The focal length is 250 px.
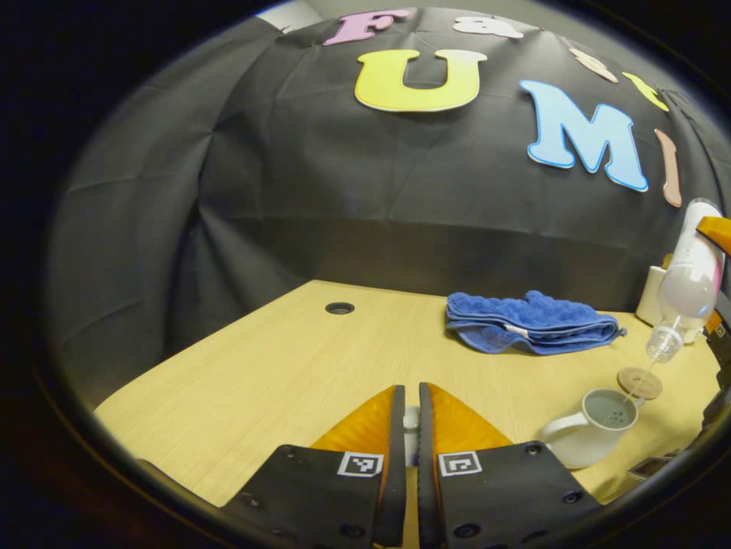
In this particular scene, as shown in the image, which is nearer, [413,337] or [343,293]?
[413,337]

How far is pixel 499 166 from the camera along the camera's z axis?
0.429m

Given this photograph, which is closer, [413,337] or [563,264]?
[413,337]

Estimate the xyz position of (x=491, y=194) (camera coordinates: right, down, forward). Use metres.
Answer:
(0.264, -0.202, 0.450)

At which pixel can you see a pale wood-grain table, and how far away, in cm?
[288, 367], 28.3 cm

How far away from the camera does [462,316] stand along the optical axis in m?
0.374

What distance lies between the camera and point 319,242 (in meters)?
0.596

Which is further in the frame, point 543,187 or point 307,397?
point 543,187

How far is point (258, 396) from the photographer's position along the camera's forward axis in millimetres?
220

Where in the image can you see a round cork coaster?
(640, 383)

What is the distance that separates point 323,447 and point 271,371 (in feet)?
0.739

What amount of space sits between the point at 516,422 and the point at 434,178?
1.702 feet

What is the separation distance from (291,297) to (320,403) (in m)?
0.353

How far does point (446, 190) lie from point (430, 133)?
163 millimetres

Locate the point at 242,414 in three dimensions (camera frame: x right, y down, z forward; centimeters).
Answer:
(-13.4, 15.5, 18.7)

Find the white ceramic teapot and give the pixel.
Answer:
(592, 431)

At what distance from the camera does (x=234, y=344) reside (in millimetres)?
319

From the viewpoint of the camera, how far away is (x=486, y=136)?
1.376 feet

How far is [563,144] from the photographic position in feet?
1.157

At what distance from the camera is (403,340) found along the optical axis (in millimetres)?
372

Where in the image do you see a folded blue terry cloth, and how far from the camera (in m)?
(531, 325), 0.331 m
